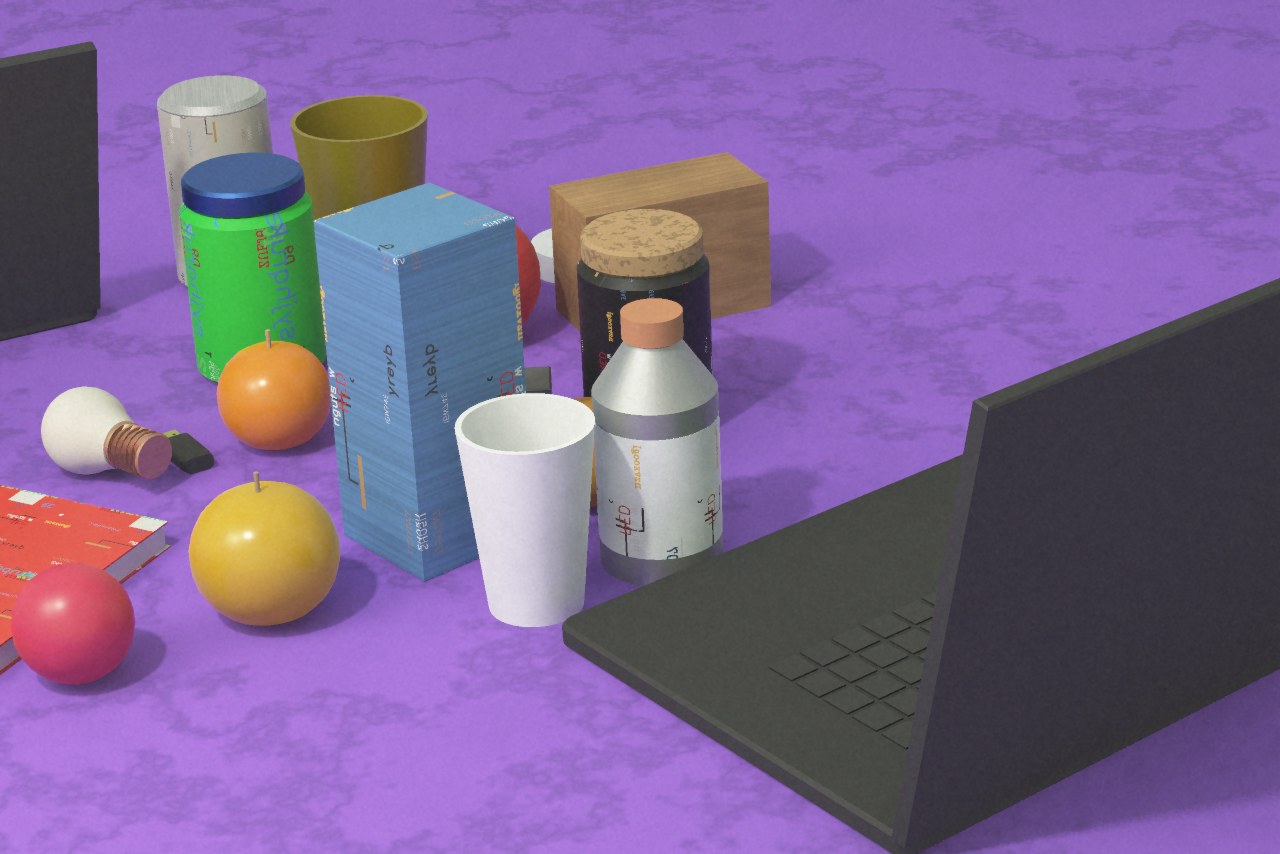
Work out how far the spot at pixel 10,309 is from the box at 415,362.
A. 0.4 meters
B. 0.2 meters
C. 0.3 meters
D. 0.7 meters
A
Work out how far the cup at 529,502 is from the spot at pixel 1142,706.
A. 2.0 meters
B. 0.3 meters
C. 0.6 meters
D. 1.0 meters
B
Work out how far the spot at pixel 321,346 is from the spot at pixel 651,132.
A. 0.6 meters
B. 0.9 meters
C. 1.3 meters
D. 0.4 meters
D
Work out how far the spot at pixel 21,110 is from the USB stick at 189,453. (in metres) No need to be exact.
0.2 meters
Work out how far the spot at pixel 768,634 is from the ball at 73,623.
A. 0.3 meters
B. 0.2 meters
A
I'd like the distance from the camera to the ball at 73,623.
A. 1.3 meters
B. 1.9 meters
A
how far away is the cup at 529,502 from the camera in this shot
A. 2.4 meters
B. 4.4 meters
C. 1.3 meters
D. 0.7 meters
C
